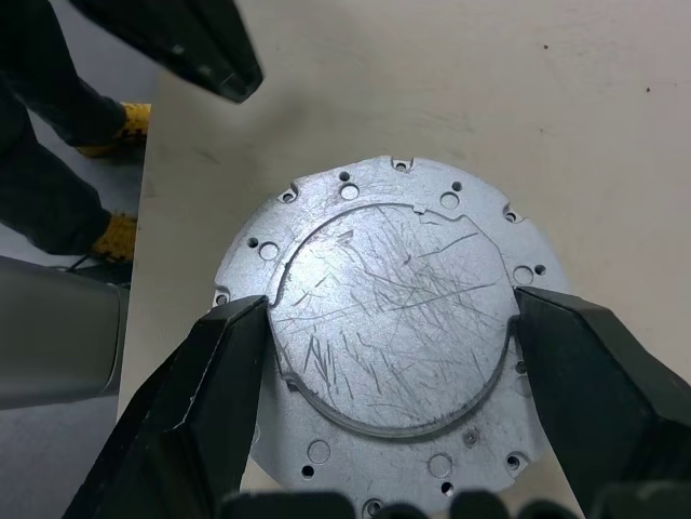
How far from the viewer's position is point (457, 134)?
14.2 centimetres

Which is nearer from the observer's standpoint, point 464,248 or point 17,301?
point 464,248

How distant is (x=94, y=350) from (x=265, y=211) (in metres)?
0.218

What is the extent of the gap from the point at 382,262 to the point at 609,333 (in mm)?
48

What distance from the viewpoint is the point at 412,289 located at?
9.8cm

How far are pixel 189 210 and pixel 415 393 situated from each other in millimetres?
91

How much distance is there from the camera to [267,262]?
0.336ft

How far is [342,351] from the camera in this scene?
0.305 ft

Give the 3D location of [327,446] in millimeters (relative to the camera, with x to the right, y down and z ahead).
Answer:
(-3, 38, 88)

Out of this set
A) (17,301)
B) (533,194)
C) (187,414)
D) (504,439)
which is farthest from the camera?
(17,301)

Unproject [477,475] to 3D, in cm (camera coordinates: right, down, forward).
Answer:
(2.7, 4.3, 8.5)

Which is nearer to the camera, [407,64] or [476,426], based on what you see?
[476,426]

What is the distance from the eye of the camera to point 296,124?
0.144 metres

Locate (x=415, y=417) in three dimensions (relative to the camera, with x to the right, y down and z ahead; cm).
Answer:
(1.5, 3.3, 8.8)

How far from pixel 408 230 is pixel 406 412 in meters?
0.041

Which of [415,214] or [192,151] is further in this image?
[192,151]

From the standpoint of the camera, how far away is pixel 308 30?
15.6 centimetres

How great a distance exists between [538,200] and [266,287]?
0.089 meters

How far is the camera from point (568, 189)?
13.4cm

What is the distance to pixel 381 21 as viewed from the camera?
0.518 feet

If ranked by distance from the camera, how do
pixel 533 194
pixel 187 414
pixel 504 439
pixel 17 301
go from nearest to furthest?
pixel 187 414, pixel 504 439, pixel 533 194, pixel 17 301

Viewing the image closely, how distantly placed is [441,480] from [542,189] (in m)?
0.094

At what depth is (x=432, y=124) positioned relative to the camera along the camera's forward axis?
143mm
